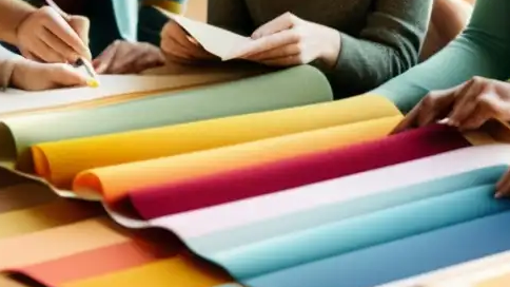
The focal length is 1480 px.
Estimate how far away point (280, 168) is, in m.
1.550
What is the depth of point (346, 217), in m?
1.420
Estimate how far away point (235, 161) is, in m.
1.601
